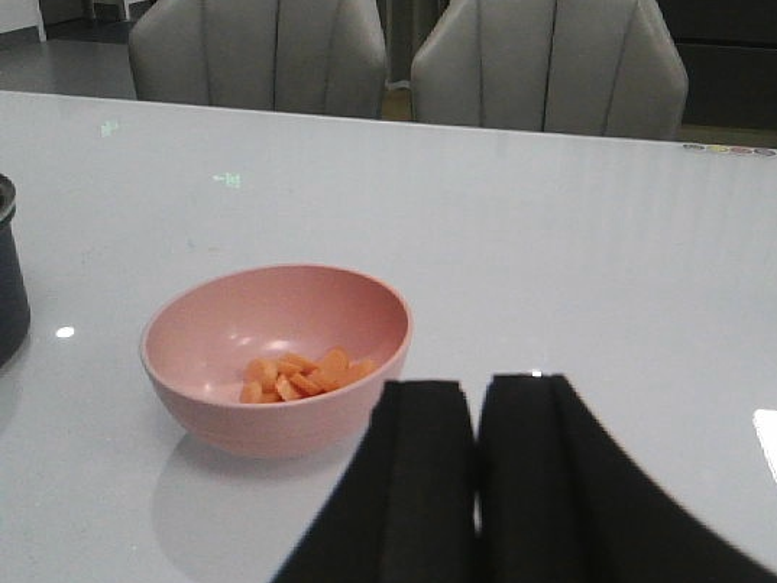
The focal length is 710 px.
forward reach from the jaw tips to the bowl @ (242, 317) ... 272 millimetres
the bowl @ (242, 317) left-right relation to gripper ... Left
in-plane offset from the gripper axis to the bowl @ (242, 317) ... Left by 131 millimetres and down by 118 millimetres
